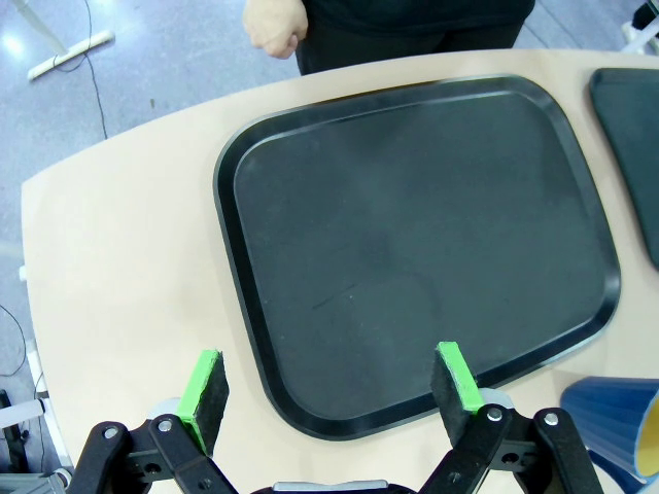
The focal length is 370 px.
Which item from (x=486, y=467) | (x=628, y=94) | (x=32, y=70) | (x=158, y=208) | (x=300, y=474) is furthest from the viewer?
(x=32, y=70)

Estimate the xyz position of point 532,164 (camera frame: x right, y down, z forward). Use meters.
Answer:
(0.193, -0.084, 0.309)

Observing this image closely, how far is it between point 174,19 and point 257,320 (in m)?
1.581

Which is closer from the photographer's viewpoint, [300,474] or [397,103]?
[300,474]

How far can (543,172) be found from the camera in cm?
30.8

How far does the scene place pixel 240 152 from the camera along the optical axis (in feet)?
0.966

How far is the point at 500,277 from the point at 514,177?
93 millimetres

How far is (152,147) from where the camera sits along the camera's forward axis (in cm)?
29.9

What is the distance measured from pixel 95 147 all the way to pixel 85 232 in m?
0.082

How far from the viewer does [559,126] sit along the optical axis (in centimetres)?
31.2

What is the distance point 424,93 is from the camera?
30.8 cm

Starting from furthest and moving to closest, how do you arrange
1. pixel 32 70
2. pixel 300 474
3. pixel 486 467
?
pixel 32 70, pixel 300 474, pixel 486 467

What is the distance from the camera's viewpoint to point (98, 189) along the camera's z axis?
291 mm

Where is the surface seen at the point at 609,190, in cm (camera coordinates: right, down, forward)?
(29.9, -6.6, 31.4)

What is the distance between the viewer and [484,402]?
10.0cm

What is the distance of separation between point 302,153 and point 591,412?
324 millimetres

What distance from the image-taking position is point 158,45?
125.8 cm

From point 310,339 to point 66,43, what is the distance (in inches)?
76.05

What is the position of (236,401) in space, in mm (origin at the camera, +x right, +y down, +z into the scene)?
(-72, 117, 271)

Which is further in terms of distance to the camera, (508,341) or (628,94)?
(628,94)

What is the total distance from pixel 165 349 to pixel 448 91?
1.096 ft

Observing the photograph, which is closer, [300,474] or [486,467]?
[486,467]

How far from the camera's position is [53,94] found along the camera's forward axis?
1.227m
